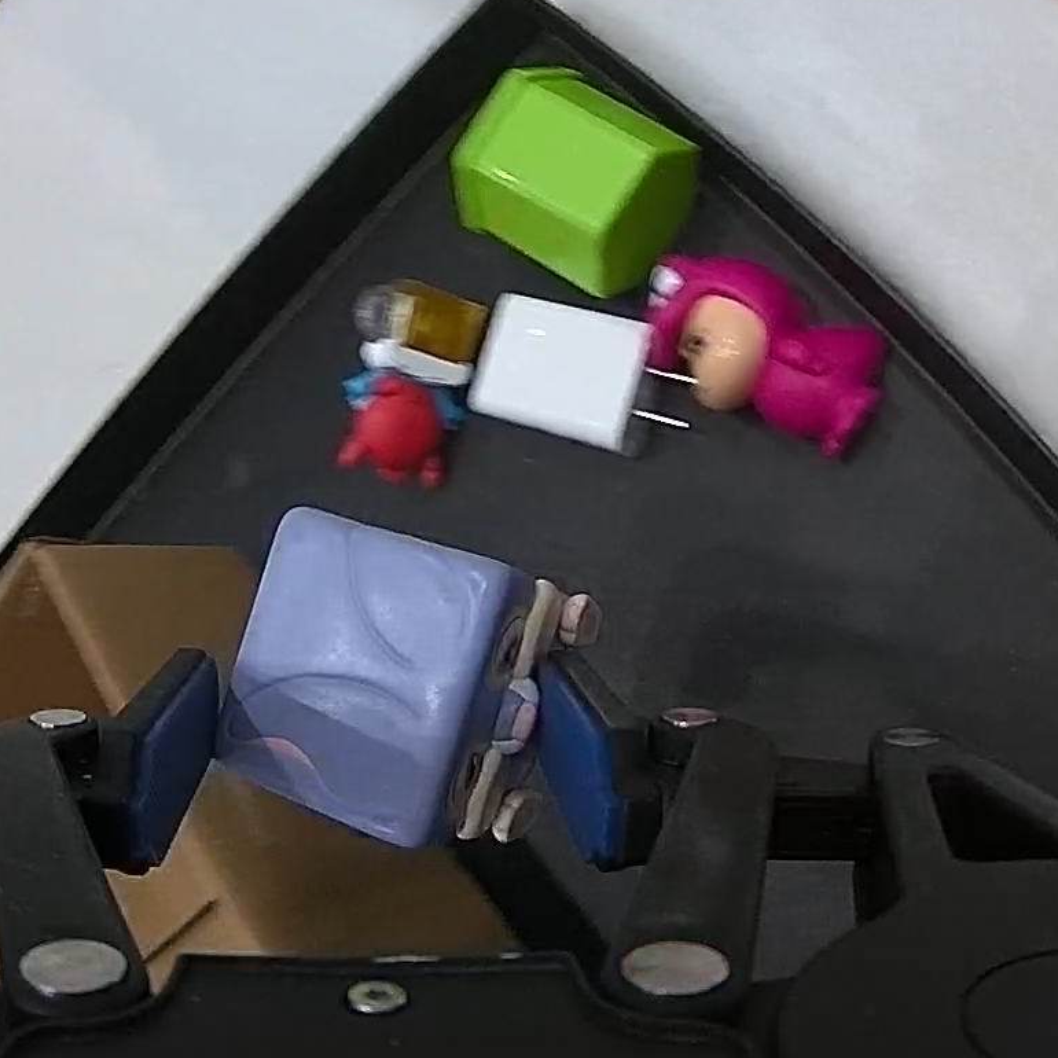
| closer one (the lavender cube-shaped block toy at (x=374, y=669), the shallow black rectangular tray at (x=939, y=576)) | lavender cube-shaped block toy |
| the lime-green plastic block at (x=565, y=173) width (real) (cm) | 6.3 |
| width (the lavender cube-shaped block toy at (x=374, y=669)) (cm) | 3.5 |
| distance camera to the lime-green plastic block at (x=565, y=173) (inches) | 9.8 |
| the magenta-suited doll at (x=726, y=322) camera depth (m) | 0.233 |
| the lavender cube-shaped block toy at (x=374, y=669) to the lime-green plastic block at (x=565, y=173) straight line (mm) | 162 |
